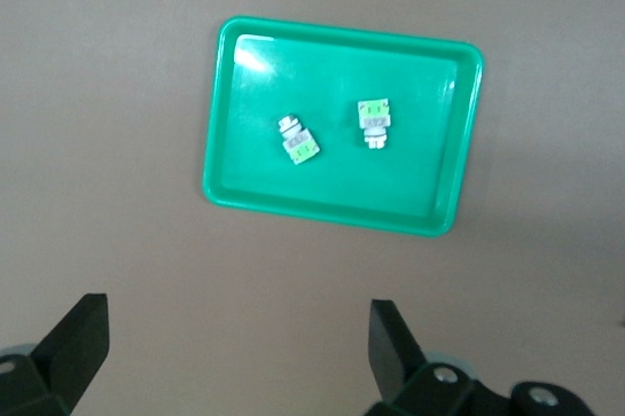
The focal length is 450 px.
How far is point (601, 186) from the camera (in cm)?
58.1
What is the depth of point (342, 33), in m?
0.56
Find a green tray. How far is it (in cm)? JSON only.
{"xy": [280, 69], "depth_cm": 59.5}
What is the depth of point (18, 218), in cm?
66.0
